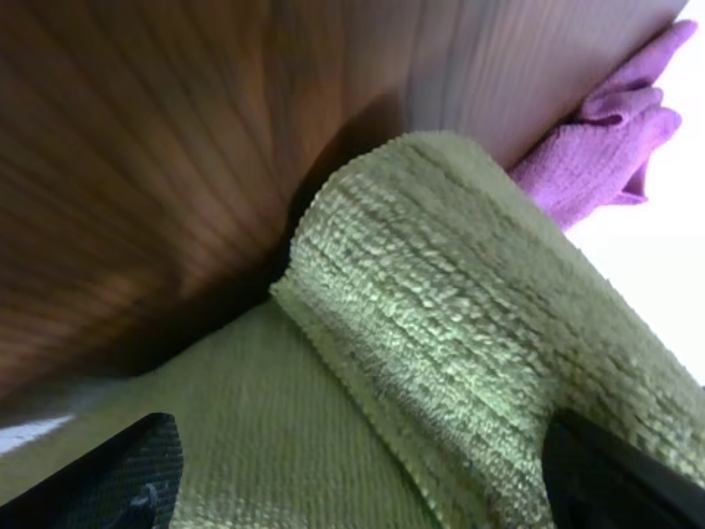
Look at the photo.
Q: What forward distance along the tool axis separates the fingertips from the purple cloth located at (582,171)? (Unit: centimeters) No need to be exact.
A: Looks like 24 cm.
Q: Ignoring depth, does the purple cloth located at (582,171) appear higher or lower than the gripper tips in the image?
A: The purple cloth located at (582,171) is higher in the image.
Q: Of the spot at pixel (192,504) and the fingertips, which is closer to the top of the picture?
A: The fingertips are nearer the top of the picture than the spot at pixel (192,504).
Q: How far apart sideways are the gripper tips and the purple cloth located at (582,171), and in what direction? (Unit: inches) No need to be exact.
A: Best guess: 6 in right.
